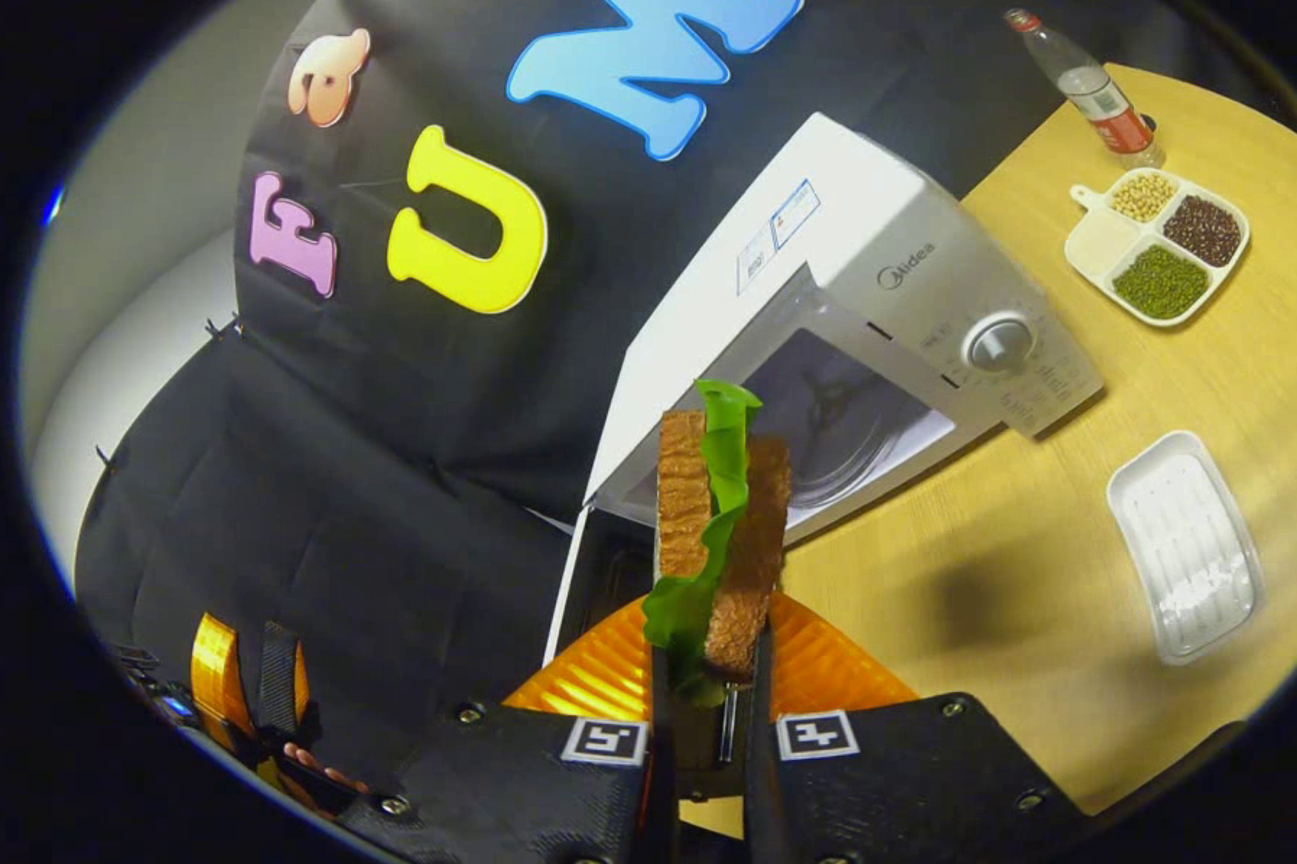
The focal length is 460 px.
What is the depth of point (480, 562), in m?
0.905
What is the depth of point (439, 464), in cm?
87.5
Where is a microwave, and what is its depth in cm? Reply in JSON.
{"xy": [849, 301], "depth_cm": 21.9}
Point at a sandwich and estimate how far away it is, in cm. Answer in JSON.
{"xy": [721, 474], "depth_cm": 11.3}
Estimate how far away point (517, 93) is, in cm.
44.6
